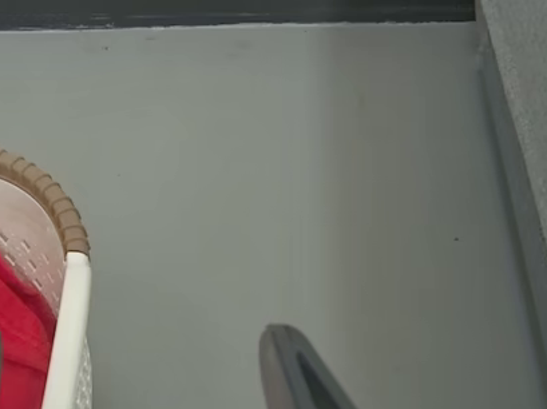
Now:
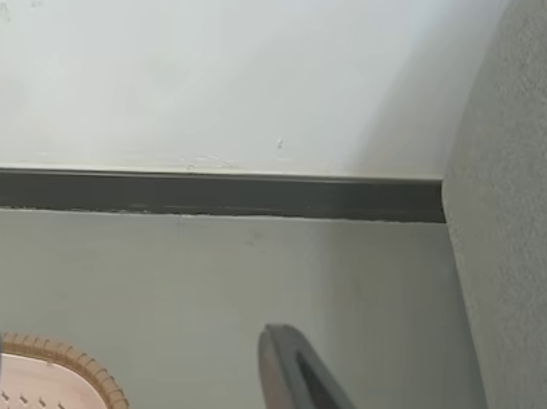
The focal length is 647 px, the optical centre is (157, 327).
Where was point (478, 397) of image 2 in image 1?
[505, 220]
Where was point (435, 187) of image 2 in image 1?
out of view
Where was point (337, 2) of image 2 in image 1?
out of view
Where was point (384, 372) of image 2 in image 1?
[395, 196]
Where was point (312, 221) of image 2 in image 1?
[307, 27]
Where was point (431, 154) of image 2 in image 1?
out of view
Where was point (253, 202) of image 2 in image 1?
[236, 6]
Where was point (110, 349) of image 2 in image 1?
[70, 186]
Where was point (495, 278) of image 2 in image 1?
out of view
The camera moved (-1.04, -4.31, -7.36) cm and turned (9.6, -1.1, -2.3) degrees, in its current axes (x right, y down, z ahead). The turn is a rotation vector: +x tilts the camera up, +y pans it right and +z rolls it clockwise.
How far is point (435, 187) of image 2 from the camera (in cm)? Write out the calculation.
Same point in image 1: out of view, so can't triangulate
Depth ≈ 56.4 cm
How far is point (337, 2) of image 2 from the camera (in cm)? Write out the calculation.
Same point in image 1: out of view, so can't triangulate
Depth ≈ 46.2 cm
